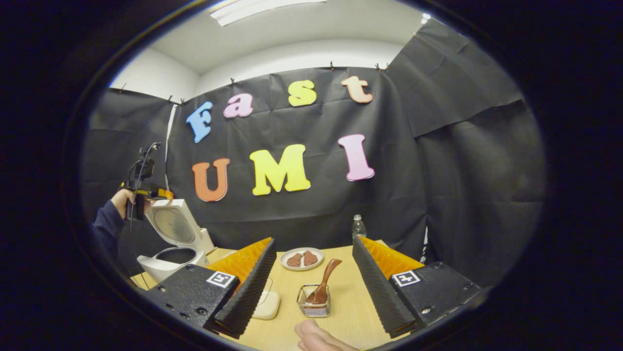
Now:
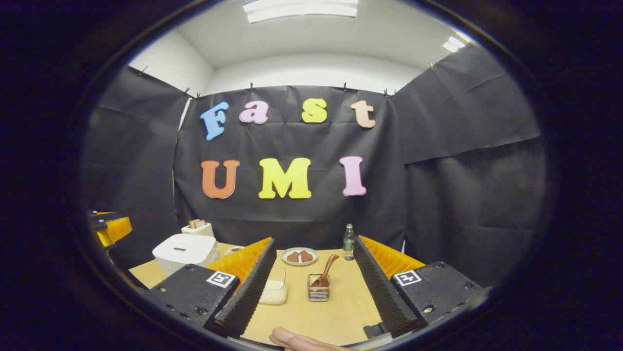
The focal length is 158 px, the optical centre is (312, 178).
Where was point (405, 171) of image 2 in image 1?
[416, 145]
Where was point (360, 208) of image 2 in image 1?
[370, 194]
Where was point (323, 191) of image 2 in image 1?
[324, 178]
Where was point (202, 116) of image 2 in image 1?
[188, 119]
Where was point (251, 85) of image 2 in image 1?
[232, 80]
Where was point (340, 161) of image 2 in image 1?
[339, 142]
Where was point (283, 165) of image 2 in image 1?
[274, 155]
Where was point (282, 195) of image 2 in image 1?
[278, 189]
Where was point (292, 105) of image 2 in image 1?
[277, 91]
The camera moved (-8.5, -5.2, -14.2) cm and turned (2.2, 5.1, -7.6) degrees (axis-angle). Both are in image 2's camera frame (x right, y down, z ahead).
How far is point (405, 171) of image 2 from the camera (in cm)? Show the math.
Same point in image 1: (416, 145)
Lens distortion: too large to triangulate
Depth by eye ≈ 102.9 cm
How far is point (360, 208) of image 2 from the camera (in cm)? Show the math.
Same point in image 1: (370, 194)
Lens distortion: small
With the camera's turn undone = (370, 194) rotated by (-2.2, -5.1, 7.6) degrees = (352, 206)
Disparity in x = 352 - 360 = -8 px, too small to triangulate
Depth by eye ≈ 101.1 cm
